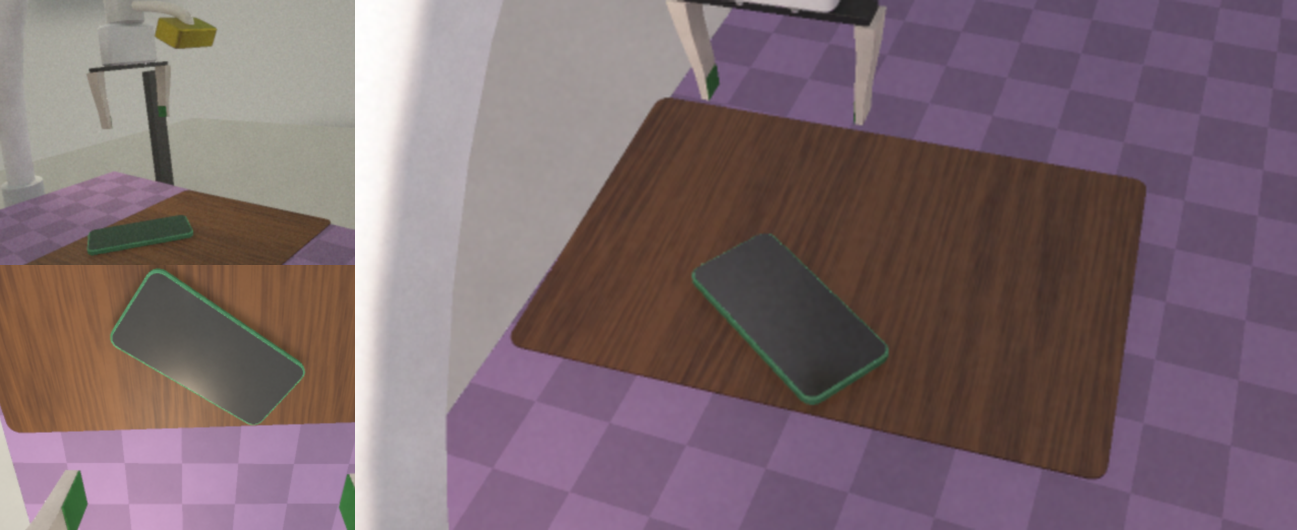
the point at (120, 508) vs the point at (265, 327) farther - The point at (120, 508).
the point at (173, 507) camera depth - 40.7 cm.
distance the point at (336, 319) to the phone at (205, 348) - 11.2 cm.
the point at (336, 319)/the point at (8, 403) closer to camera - The point at (336, 319).
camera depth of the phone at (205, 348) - 29.2 cm.
